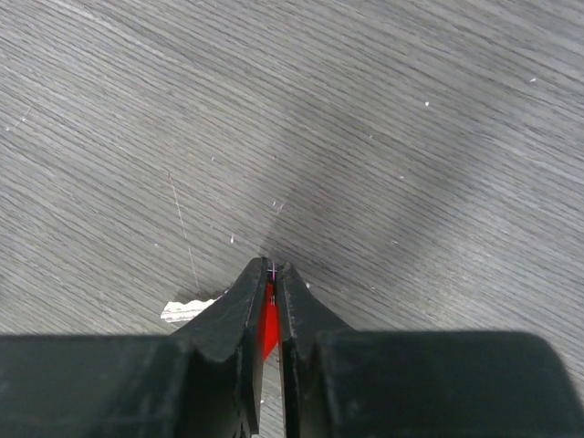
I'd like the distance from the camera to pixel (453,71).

5.2 inches

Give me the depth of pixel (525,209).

5.4 inches

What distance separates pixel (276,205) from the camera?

5.9 inches

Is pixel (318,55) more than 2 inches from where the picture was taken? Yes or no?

Yes

